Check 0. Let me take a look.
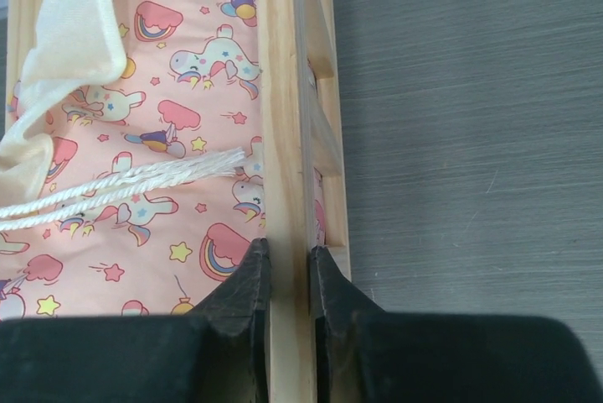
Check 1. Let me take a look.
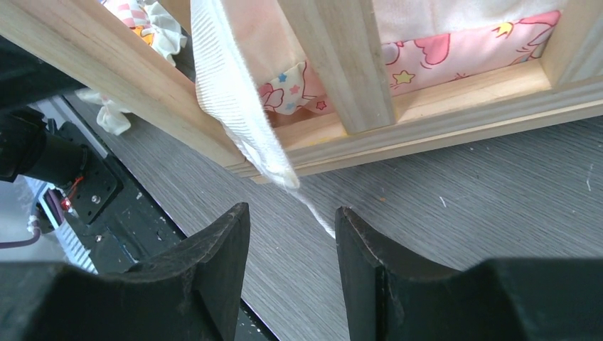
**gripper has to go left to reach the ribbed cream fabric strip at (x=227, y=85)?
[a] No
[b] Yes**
b

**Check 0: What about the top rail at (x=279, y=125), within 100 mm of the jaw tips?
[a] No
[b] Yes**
b

